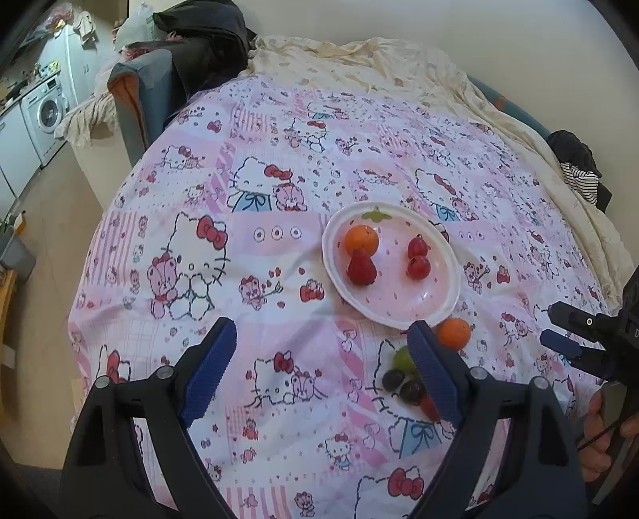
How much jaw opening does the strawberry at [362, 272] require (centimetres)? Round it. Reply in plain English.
To fit around the strawberry at [362, 272], the fingers should spread 3 cm.
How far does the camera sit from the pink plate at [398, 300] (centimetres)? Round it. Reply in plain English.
The distance between the lens and the pink plate at [398, 300] is 30 cm.
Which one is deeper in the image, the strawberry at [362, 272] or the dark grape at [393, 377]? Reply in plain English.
For the dark grape at [393, 377] versus the strawberry at [362, 272], the deeper object is the strawberry.
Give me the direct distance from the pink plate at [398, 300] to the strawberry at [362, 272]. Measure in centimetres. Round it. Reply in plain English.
The real-world distance between the pink plate at [398, 300] and the strawberry at [362, 272] is approximately 6 cm.
